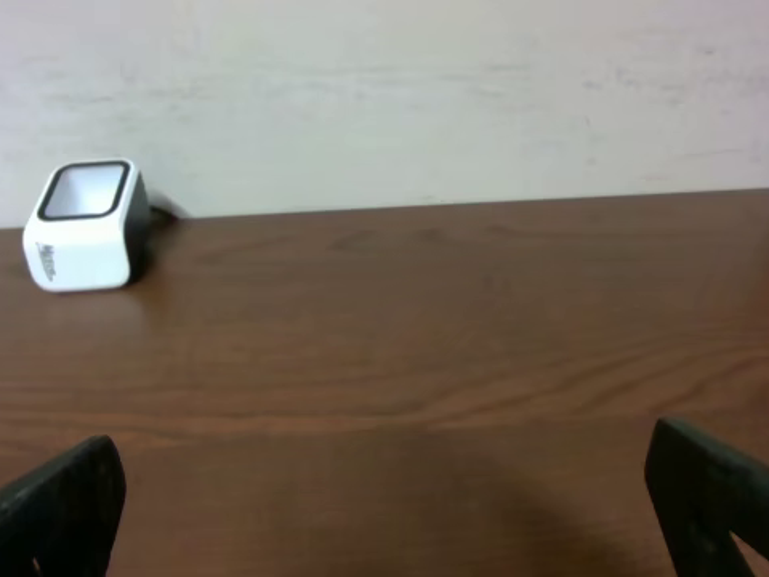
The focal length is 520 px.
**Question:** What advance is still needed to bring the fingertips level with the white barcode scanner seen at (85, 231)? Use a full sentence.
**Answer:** Along where the gripper points, the separation between its tips and the white barcode scanner seen at (85, 231) is 13.5 inches.

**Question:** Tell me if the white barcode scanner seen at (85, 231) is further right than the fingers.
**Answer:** Nope

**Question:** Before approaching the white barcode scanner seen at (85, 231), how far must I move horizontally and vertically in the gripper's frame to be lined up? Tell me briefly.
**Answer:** You'd move 9.6 inches left and 2.7 inches down.

